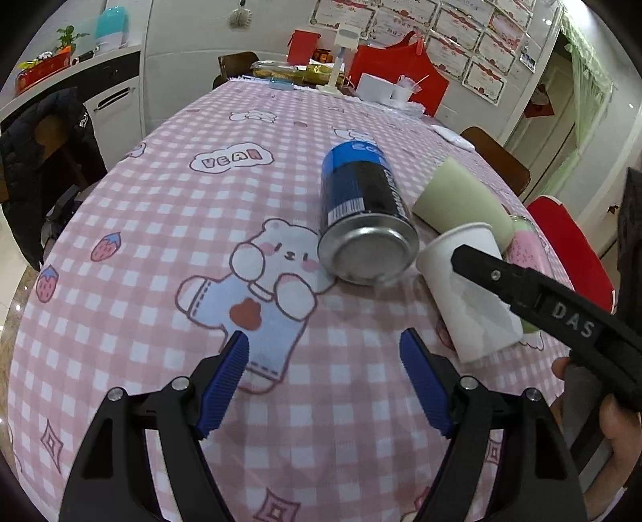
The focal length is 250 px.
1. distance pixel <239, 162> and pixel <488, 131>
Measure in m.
1.579
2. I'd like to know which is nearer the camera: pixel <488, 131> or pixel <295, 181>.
pixel <295, 181>
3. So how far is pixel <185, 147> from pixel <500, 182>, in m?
0.755
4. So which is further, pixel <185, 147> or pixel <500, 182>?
pixel <500, 182>
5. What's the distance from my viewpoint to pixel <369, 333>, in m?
0.161
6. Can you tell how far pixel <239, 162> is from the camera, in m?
0.245
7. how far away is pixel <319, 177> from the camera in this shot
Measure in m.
0.264
